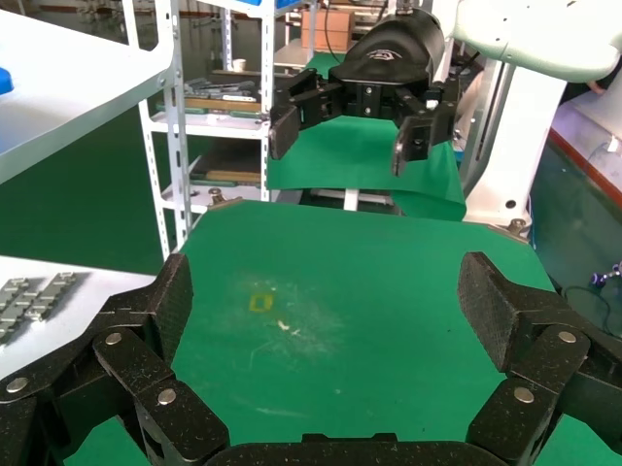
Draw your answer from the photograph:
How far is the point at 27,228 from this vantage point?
2069 mm

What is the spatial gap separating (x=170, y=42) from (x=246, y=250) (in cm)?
32.5

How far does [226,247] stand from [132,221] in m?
1.695

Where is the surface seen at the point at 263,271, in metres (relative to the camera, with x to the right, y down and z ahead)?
(-0.074, 0.059, 0.650)

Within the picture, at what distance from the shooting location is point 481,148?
1992 millimetres

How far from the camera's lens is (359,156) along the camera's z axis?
4.862 ft

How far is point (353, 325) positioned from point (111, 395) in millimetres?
492

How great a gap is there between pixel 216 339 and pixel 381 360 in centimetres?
21.0

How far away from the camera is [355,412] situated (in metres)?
0.466

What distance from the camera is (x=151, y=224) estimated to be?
217.8cm

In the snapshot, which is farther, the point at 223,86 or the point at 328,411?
the point at 223,86

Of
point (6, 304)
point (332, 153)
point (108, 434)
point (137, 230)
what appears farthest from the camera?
point (137, 230)

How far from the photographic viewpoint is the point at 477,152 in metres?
2.020

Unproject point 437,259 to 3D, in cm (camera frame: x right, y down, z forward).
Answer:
(21.0, 4.5, 71.1)

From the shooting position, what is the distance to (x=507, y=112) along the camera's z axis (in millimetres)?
1888

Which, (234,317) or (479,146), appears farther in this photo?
(479,146)

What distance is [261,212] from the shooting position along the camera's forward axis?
79.1 centimetres

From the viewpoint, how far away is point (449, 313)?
608mm

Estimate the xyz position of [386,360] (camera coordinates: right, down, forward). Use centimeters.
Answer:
(9.3, 16.0, 52.9)

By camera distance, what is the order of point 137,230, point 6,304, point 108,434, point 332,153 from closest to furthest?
point 108,434 → point 6,304 → point 332,153 → point 137,230

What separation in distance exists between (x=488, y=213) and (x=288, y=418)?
1.965 metres

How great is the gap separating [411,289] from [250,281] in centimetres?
24.3

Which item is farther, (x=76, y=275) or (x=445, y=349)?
(x=76, y=275)
